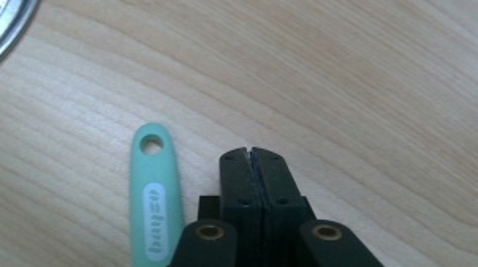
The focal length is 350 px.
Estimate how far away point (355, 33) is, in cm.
14.7
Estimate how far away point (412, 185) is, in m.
0.13
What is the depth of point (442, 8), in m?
0.15
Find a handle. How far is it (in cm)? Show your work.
Position in the image: (155, 203)
Edge pixels: (130, 203), (181, 203)
Size in the image = 181 - 130 = 51 px
Actual size ≈ 1.7 cm
Depth = focal length × actual size / size in the image = 350 × 1.7 / 51 = 11.7 cm
